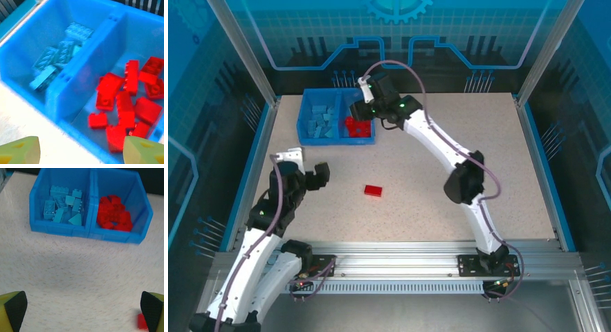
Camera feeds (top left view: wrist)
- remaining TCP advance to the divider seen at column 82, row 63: 7.5 inches
